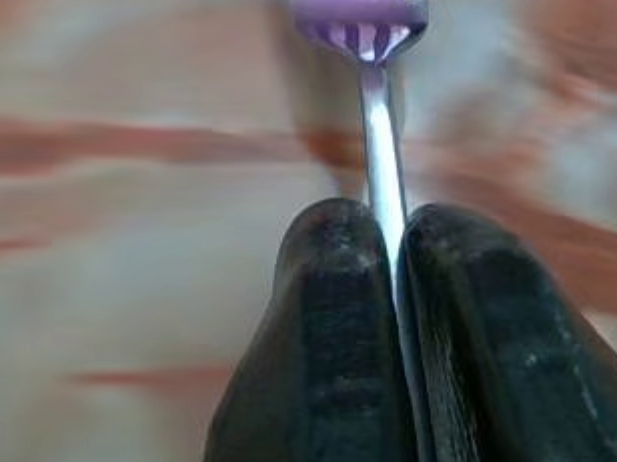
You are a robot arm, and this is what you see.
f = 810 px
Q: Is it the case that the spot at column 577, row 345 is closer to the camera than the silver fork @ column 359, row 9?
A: yes
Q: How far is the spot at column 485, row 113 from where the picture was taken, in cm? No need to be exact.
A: The camera is 14 cm from the spot at column 485, row 113.
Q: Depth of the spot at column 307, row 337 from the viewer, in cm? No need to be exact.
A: Estimated at 7 cm.
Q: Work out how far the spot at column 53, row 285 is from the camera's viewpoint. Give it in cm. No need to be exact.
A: About 12 cm.
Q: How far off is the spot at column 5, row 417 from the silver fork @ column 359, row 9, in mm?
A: ~86 mm
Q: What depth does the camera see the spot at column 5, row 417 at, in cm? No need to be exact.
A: Close to 11 cm.
